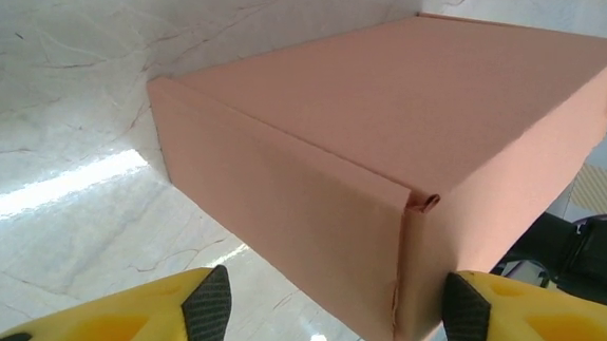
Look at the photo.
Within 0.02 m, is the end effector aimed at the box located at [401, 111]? No.
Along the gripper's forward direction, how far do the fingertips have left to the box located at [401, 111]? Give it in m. ~0.030 m.
